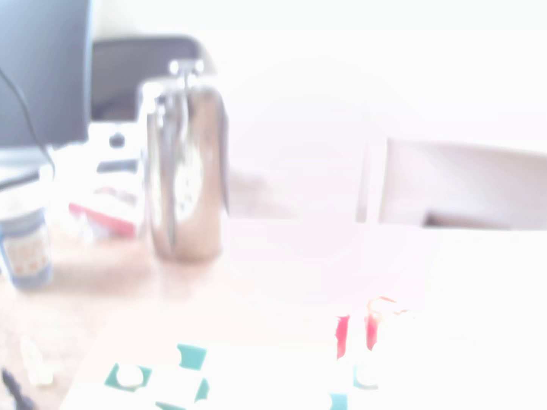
[request] Would you say the dark monitor is behind point 480,259, depth-wise, from the camera's view?
[reply] Yes
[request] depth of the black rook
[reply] This image doesn't seem to have a black rook in it.
[request] Depth reading at the shiny steel jug?
[reply] 45.4 centimetres
